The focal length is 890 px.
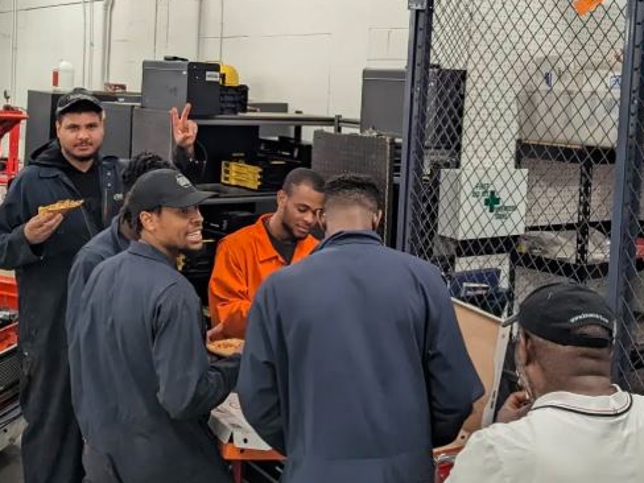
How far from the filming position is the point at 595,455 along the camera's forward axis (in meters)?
1.68

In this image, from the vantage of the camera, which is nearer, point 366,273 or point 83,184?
point 366,273

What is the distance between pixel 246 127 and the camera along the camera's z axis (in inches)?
232

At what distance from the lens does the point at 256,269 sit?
4.20m

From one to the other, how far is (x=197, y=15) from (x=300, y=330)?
24.5 ft

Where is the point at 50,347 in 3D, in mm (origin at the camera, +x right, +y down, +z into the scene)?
(-1134, 444, 3685)

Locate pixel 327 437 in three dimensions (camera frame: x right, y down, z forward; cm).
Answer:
(2, 53, 240)

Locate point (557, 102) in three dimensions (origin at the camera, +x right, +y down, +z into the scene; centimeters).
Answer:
(115, -68, 444)

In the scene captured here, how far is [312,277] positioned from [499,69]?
258 centimetres

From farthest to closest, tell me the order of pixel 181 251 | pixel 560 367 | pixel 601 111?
pixel 601 111 > pixel 181 251 > pixel 560 367

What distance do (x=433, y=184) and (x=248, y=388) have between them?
176 cm

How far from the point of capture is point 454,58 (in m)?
4.32

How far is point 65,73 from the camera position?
9.42 metres

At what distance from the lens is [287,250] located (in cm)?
423

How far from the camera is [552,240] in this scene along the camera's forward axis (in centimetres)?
454

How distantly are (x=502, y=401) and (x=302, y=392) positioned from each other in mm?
889

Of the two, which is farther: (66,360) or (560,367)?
(66,360)

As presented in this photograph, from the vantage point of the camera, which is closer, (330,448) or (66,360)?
(330,448)

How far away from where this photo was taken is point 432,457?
101 inches

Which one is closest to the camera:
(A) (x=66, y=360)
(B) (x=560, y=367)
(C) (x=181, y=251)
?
(B) (x=560, y=367)

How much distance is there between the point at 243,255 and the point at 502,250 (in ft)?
4.15

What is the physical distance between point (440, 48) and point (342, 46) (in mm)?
3659

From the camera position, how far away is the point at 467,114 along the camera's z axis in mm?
4288
